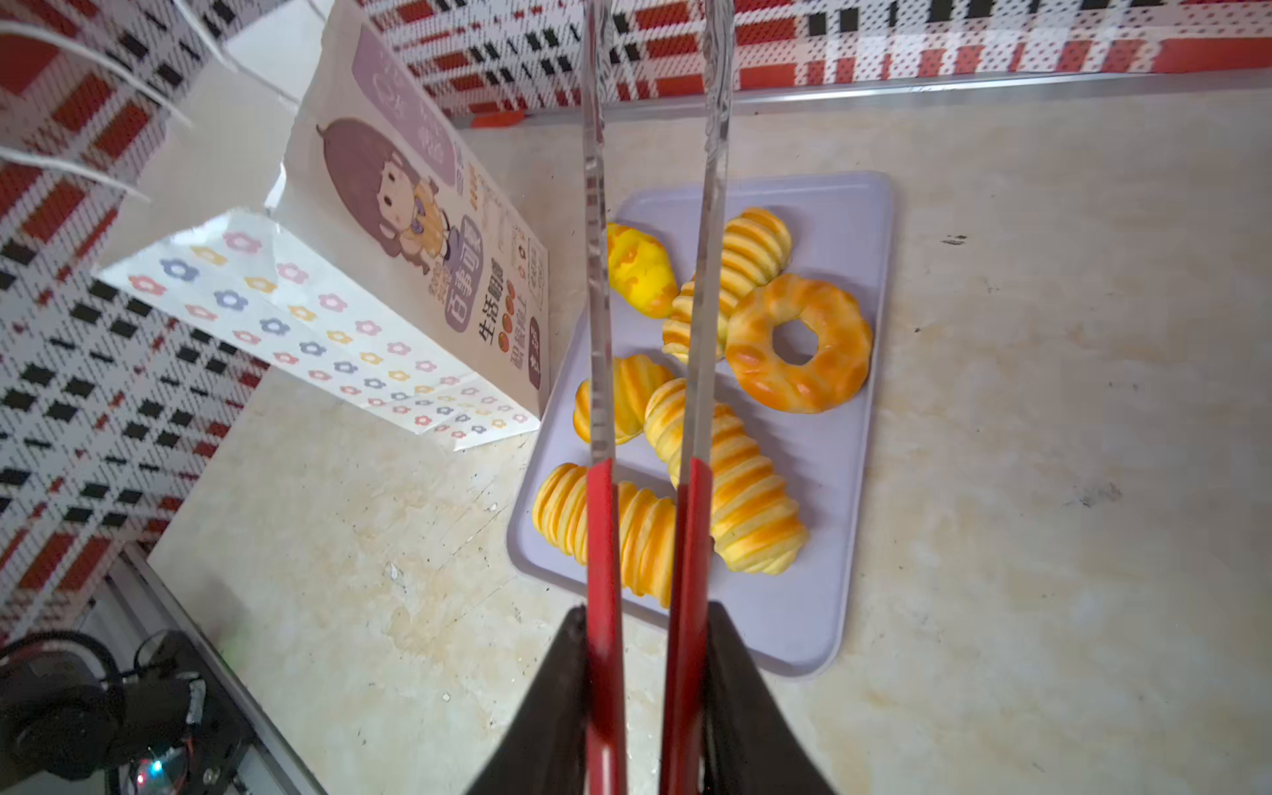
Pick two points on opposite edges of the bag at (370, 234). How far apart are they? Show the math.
True span ~ 20.9 cm
Opposite edges: (299, 377), (435, 107)
Span in the image = sqrt((435 - 299)**2 + (377 - 107)**2) = 302 px
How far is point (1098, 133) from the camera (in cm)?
34.2
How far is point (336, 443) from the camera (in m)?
0.532
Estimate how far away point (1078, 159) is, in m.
0.340
